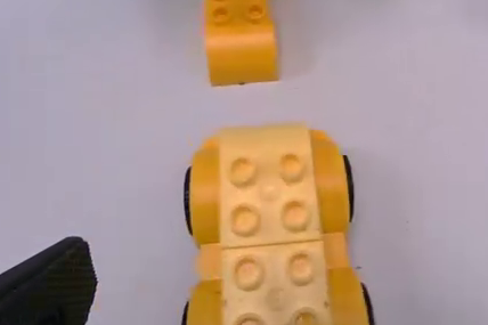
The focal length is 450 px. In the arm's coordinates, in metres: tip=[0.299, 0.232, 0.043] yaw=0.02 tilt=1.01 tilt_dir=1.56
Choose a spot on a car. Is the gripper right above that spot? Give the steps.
Car: at (274, 251)
Spot straight below the gripper: (301, 292)
Offset right in the image ≈ -0.008 m
Offset up in the image ≈ 0.011 m
Image right, in the arm's axes = (cos(yaw), sin(yaw)) = (cos(0.02), sin(0.02)) = (1.000, 0.020)
Image up, in the arm's axes = (-sin(yaw), cos(yaw)) = (-0.020, 1.000)
Move = offset right × image right + offset up × image up = -0.008 × (1.000, 0.020) + 0.011 × (-0.020, 1.000) = (-0.008, 0.011) m
Target = tip + move = (0.299, 0.232) + (-0.008, 0.011) = (0.291, 0.243) m
Distance to move = √((-0.008)² + 0.011²) = 0.014 m
Lined up (within 0.02 m)? 0.014 < 0.02, so yes
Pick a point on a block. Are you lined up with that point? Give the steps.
Block: at (242, 35)
Spot straight below the gripper: (301, 292)
Offset right in the image ≈ -0.026 m
Offset up in the image ≈ 0.110 m
Image right, in the arm's axes = (cos(yaw), sin(yaw)) = (cos(0.02), sin(0.02)) = (1.000, 0.020)
Image up, in the arm's axes = (-sin(yaw), cos(yaw)) = (-0.020, 1.000)
Move = offset right × image right + offset up × image up = -0.026 × (1.000, 0.020) + 0.110 × (-0.020, 1.000) = (-0.028, 0.109) m
Target = tip + move = (0.299, 0.232) + (-0.028, 0.109) = (0.271, 0.341) m
Distance to move = √((-0.028)² + 0.109²) = 0.113 m
Lined up (within 0.02 m)? 0.113 ≥ 0.02, so no
